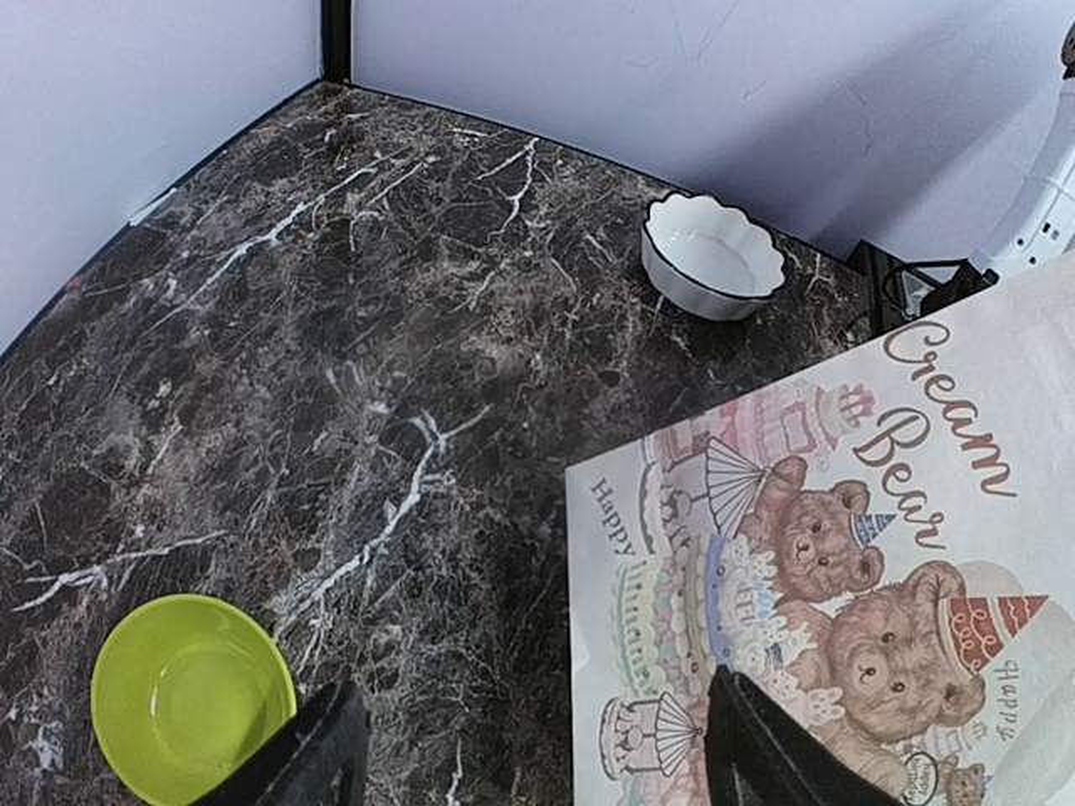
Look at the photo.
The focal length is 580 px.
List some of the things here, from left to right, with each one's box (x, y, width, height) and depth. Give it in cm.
1. green bowl: [91, 594, 206, 212]; 25.0 cm
2. white bear print cloth: [566, 257, 509, 549]; 17.2 cm
3. white bowl: [642, 193, 142, 128]; 50.2 cm

